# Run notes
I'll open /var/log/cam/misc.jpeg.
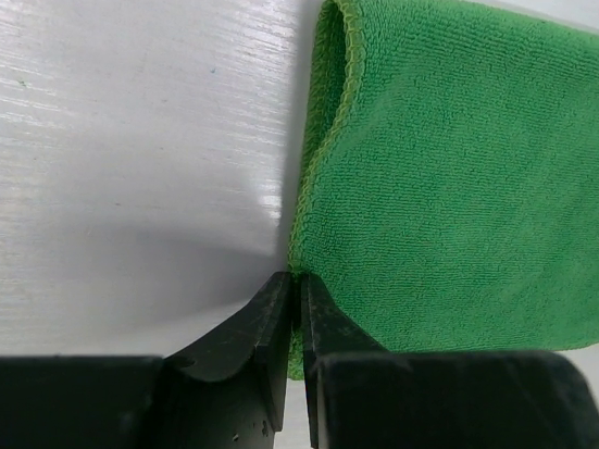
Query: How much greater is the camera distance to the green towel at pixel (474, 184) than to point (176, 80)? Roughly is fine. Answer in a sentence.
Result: The range offset of the green towel at pixel (474, 184) beyond point (176, 80) is 41 millimeters.
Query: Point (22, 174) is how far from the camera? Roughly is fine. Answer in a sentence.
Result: The z-distance from the camera to point (22, 174) is 110 millimeters.
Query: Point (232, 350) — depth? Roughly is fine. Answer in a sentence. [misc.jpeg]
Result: The camera depth at point (232, 350) is 81 millimeters.
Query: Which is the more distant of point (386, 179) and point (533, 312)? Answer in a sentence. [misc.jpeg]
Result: Comparing point (386, 179) with point (533, 312), the object at greater depth is point (533, 312).
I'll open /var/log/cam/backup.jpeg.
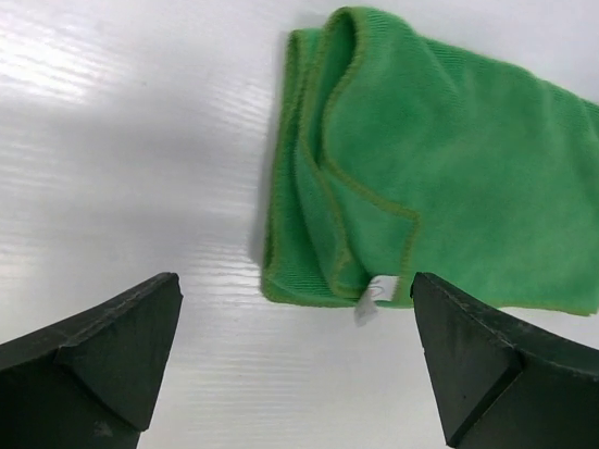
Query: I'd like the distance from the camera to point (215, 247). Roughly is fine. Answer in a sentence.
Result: Seen from the camera, point (215, 247) lies at a depth of 216 millimeters.
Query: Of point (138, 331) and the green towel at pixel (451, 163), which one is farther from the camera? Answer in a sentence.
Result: Between the green towel at pixel (451, 163) and point (138, 331), the greater distance from the camera belongs to the green towel at pixel (451, 163).
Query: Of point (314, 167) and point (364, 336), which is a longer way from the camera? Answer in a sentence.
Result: Of point (314, 167) and point (364, 336), the one with the larger depth is point (364, 336).
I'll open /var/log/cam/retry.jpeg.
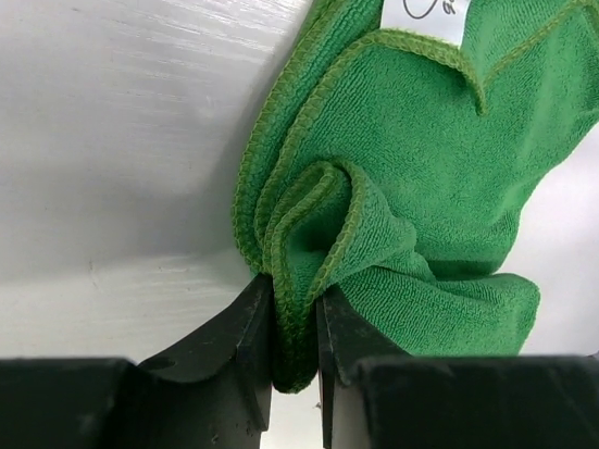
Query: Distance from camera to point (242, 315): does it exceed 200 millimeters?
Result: no
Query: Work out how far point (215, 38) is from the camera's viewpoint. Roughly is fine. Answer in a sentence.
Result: The z-distance from the camera to point (215, 38) is 118 millimeters.
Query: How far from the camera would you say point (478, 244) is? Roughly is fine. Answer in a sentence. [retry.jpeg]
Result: Point (478, 244) sits 199 millimeters from the camera.
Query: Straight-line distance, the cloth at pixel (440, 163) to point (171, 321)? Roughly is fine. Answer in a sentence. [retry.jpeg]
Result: The distance of the cloth at pixel (440, 163) from point (171, 321) is about 122 millimeters.
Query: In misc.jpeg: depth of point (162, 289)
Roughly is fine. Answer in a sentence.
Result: The depth of point (162, 289) is 135 millimeters.
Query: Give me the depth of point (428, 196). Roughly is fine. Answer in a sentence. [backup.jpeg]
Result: Relative to the camera, point (428, 196) sits at a depth of 242 millimeters.
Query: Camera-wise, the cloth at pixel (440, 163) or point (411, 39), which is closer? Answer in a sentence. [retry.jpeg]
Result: Between the cloth at pixel (440, 163) and point (411, 39), the one closer to the camera is point (411, 39).
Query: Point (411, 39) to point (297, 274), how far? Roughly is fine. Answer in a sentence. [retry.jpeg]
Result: As the crow flies, point (411, 39) to point (297, 274) is 78 millimeters.
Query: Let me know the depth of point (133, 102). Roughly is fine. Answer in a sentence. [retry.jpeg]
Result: Point (133, 102) lies at roughly 117 millimeters from the camera.
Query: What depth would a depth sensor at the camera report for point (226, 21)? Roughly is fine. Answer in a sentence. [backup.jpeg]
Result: As far as I can tell, point (226, 21) is 193 millimeters from the camera.
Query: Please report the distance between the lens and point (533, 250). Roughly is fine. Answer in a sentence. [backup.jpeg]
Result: The distance between the camera and point (533, 250) comes out to 283 millimeters.
